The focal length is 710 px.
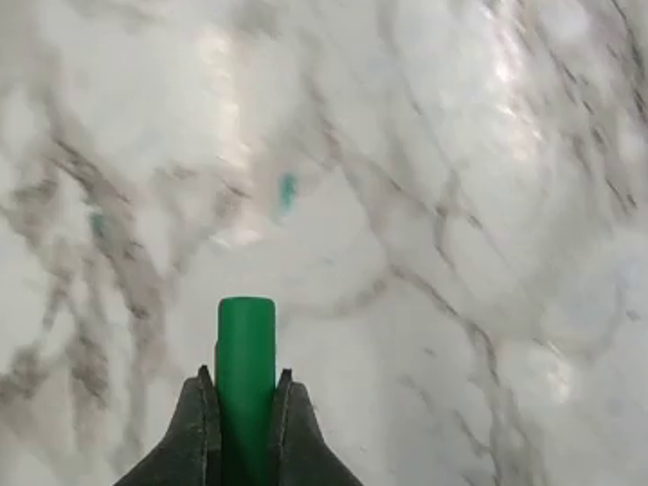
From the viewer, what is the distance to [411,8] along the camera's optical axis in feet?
0.748

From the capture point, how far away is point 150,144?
24.3 centimetres

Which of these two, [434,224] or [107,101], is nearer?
[434,224]

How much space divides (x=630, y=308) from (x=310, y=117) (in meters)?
0.114

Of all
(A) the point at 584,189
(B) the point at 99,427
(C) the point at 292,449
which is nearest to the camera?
(C) the point at 292,449

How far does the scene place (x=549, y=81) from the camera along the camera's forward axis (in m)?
0.219

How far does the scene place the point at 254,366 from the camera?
12.8cm

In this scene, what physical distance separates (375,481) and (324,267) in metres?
0.070

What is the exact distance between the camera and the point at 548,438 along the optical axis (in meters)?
0.212

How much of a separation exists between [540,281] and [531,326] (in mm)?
14

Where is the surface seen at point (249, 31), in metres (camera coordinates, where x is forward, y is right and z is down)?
(0.238, -0.025, -0.069)

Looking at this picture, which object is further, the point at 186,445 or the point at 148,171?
the point at 148,171

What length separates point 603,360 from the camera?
0.690 ft

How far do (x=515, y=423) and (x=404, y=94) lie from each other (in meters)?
0.107

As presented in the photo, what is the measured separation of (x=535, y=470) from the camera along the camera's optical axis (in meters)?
0.212

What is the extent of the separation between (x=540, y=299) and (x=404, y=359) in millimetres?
45

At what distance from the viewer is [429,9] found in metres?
0.227

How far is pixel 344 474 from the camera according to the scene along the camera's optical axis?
0.302ft

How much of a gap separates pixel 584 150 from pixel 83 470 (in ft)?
0.643

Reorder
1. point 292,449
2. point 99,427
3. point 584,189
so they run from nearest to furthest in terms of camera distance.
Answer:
1. point 292,449
2. point 584,189
3. point 99,427

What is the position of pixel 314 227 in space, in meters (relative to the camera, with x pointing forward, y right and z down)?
(0.230, -0.003, -0.005)

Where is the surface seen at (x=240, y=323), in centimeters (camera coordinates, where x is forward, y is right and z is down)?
(13.0, -1.6, 1.5)

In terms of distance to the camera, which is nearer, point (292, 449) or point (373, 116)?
point (292, 449)
